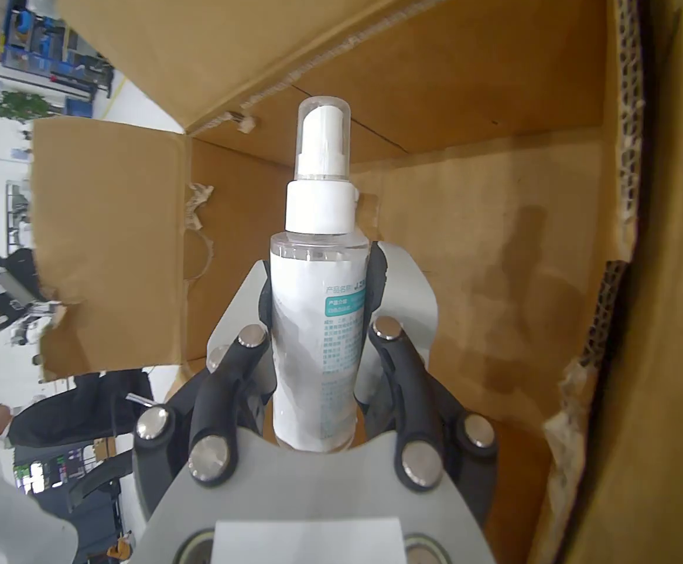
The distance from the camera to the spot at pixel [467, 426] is 7 centimetres.
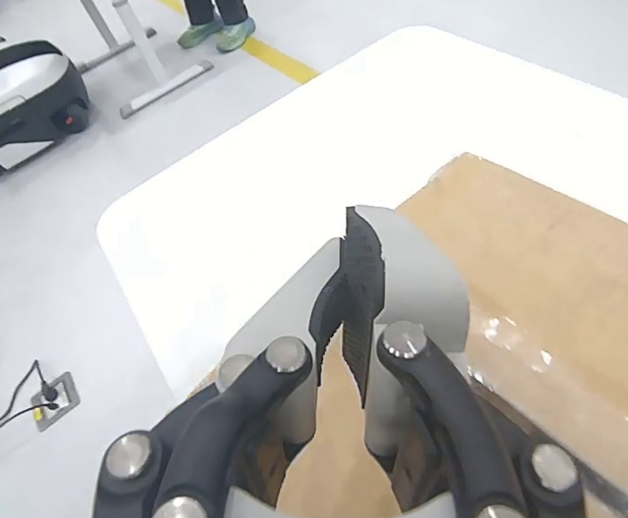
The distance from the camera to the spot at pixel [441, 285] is 10 centimetres.
